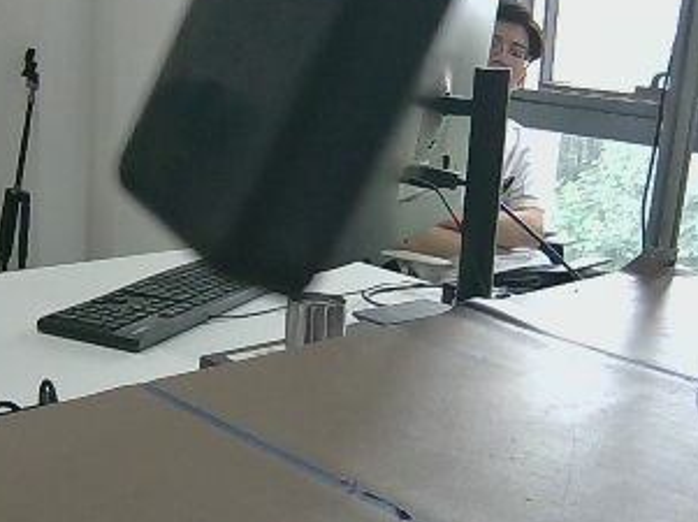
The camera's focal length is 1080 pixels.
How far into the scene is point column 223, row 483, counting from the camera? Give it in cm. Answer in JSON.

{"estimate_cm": 66.0}

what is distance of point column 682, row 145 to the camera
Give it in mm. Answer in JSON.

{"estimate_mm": 1308}

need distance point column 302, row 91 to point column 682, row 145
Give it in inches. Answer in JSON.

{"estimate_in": 47.7}

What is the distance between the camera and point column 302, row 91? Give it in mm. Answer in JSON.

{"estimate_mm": 170}

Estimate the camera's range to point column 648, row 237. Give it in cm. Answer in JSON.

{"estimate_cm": 135.6}

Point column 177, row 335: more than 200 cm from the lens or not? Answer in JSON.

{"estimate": false}

